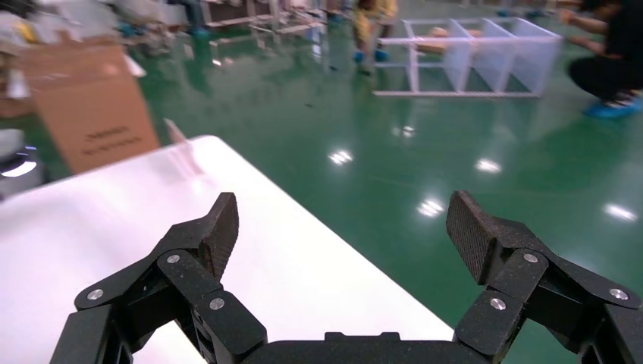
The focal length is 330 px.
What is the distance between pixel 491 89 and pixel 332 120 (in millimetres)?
1431

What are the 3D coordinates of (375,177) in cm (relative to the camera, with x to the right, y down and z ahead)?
(32.8, -5.4, 208.8)

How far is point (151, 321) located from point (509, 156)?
2.378m

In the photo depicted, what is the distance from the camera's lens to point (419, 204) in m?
1.852

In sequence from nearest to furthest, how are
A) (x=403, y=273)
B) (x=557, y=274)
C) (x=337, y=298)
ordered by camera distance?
(x=557, y=274)
(x=337, y=298)
(x=403, y=273)

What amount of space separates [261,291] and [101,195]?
1.778 feet

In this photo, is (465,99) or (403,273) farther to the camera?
(465,99)

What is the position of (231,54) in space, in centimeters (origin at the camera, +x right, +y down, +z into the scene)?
(-125.0, -178.6, 447.9)

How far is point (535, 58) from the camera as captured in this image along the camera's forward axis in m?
2.717

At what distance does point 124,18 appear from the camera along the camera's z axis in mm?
4419

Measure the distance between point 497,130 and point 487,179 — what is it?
0.598 meters

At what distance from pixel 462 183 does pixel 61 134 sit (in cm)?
200.5

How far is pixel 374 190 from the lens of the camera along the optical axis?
1985 millimetres

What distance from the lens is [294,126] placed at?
2.720 m

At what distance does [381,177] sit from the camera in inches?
81.58

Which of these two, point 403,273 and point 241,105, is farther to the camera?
point 241,105

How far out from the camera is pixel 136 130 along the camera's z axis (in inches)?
59.81

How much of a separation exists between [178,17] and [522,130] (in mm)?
5322

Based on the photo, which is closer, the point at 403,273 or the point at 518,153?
the point at 403,273

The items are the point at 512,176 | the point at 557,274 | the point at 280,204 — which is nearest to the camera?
the point at 557,274

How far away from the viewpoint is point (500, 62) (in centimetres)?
282.6

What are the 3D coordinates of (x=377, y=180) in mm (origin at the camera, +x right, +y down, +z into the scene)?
(337, -30, 2058)

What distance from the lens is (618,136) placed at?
214.7 cm
